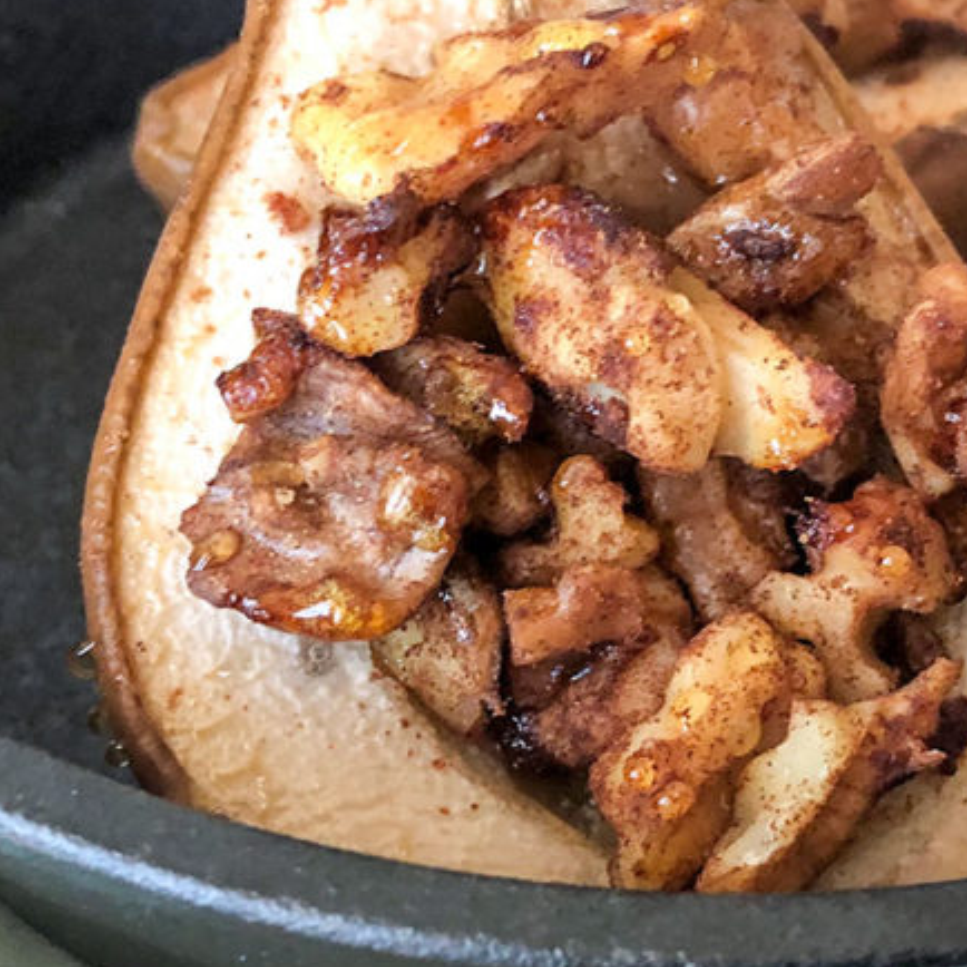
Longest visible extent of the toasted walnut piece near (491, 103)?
Around 0.032 m
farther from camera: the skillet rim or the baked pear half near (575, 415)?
The baked pear half
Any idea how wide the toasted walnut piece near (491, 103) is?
Around 0.011 m
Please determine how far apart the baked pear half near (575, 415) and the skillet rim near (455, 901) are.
Around 0.048 m
